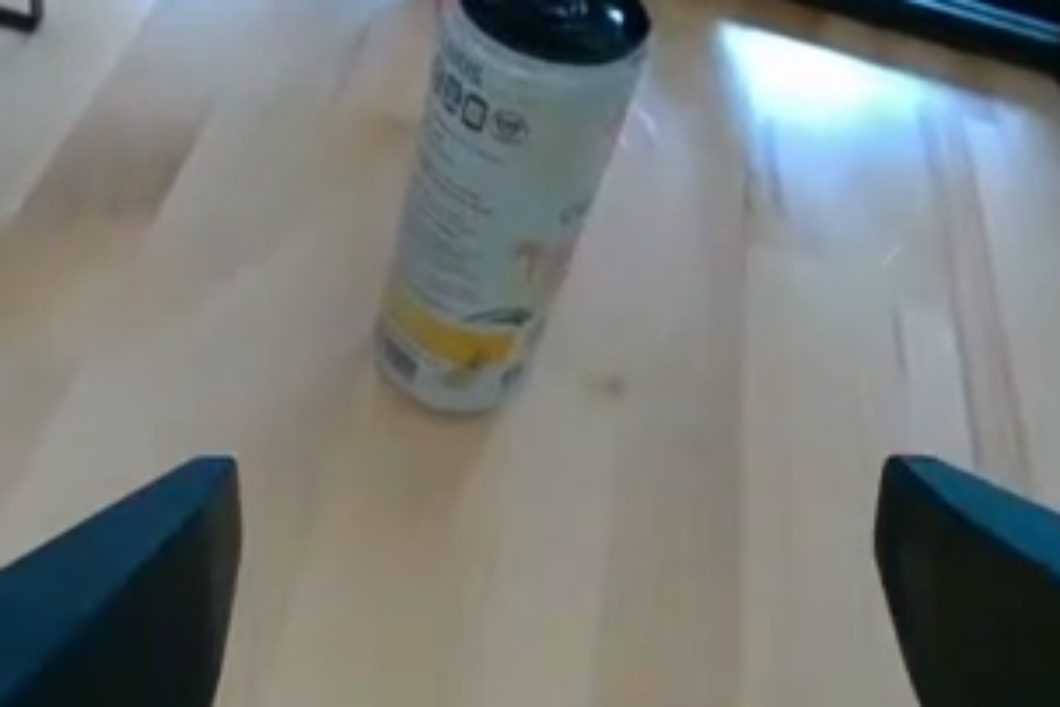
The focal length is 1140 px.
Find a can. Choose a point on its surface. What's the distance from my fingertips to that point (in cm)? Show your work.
Where the fingertips would meet: pixel (548, 504), depth ≈ 11.0 cm
Can: pixel (547, 26), depth ≈ 29.6 cm
Ahead = object depth − fingertip depth = 29.6 − 11.0 = 18.6 cm
Right of the fingertips ≈ 1.7 cm
Down from the fingertips ≈ -9.2 cm
Straight-line distance = √(ahead² + right² + down²) = √(18.6² + 1.7² + (-9.2)²) = 20.8 cm
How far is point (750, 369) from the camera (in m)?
0.44
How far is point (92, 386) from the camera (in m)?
0.38
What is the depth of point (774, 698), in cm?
35.3
